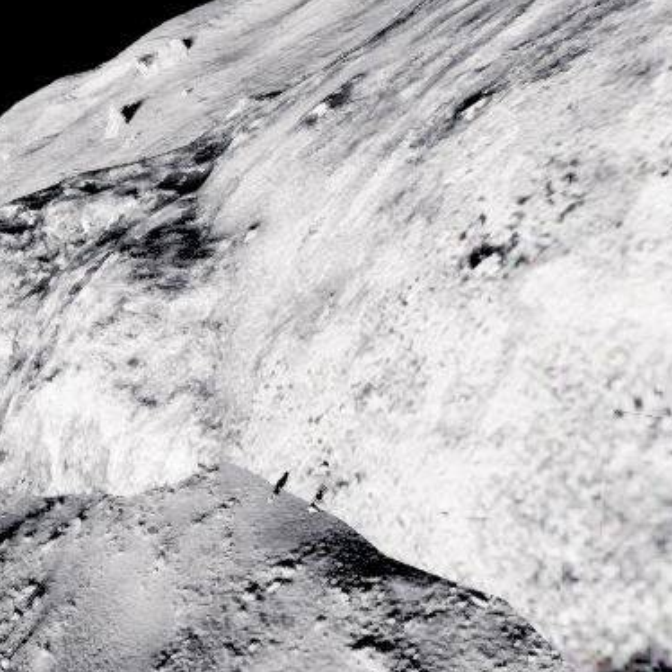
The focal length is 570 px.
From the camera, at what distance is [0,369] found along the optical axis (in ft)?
21.2

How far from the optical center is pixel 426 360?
266cm

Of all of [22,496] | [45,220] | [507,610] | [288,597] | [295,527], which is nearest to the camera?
[507,610]

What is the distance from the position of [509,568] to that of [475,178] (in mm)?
1923

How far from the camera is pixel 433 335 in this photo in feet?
8.85

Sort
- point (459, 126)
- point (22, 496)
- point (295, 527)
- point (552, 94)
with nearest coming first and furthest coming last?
1. point (295, 527)
2. point (552, 94)
3. point (459, 126)
4. point (22, 496)

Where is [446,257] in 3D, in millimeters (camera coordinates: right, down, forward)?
(530, -367, 2881)

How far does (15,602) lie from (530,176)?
12.8 ft

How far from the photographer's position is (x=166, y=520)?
3.26m

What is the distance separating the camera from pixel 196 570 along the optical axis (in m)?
2.81

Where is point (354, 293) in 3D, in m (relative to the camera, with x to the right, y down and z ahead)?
(0.10, -0.23, 3.32)

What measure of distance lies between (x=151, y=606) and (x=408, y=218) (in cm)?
250

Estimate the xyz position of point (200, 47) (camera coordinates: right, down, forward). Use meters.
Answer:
(-16.41, -34.08, 71.69)

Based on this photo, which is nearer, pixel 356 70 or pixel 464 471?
pixel 464 471

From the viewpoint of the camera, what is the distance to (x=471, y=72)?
153 inches

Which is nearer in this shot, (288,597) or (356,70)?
(288,597)

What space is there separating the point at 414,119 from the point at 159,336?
2434 mm

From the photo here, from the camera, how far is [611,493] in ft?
6.23

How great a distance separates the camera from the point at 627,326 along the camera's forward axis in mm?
2070

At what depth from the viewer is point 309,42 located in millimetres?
49070

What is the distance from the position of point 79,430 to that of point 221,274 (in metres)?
1.66

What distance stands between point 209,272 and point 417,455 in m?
2.95

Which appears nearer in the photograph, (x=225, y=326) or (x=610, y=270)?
(x=610, y=270)
